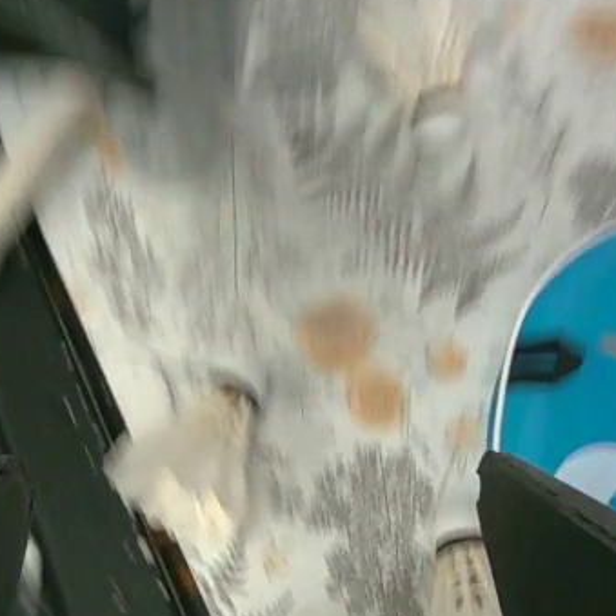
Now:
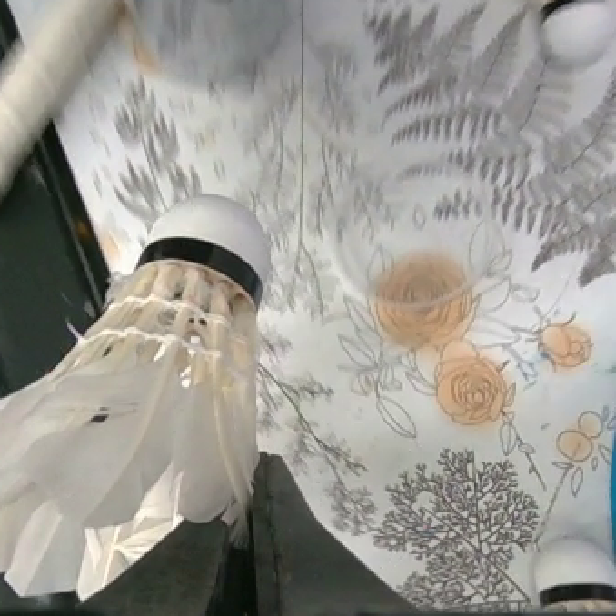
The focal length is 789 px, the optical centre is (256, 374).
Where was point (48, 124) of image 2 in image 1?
[30, 213]
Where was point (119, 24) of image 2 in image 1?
[91, 134]
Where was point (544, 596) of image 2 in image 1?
[438, 549]
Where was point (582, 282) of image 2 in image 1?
[458, 309]
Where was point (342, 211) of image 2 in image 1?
[269, 271]
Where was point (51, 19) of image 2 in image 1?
[30, 133]
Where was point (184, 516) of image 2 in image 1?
moved
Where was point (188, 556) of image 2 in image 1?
on the gripper
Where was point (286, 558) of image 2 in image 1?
on the gripper
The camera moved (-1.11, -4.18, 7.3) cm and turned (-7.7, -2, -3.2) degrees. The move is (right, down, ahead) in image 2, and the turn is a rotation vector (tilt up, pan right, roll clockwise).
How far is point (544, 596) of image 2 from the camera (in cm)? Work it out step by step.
Same point in image 1: (438, 549)
Lens distortion: small
Corrected for the turn = (438, 549) rotated by (7.7, 2, 3.2) degrees = (456, 452)
Parallax in y = 452 - 596 = -144 px
Pixels from centre = 452 - 374 = 78 px
Depth = (focal length * move down - pixels from centre * move ahead) / parallax = (789 * (-4.18) - 78 * 7.3) / (-144) = (-3298.02 - 569.4) / (-144) = -3867.42 / (-144) = 26.9 cm
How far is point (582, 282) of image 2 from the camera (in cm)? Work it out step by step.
Same point in image 1: (458, 309)
Lens distortion: small
Corrected for the turn = (458, 309) rotated by (7.7, 2, 3.2) degrees = (498, 212)
Parallax in x = 498 - 582 = -84 px
Pixels from centre = 498 - 256 = 242 px
Depth = (focal length * move right - pixels from centre * move ahead) / parallax = (789 * (-1.11) - 242 * 7.3) / (-84) = (-875.79 - 1766.6) / (-84) = -2642.39 / (-84) = 31.5 cm
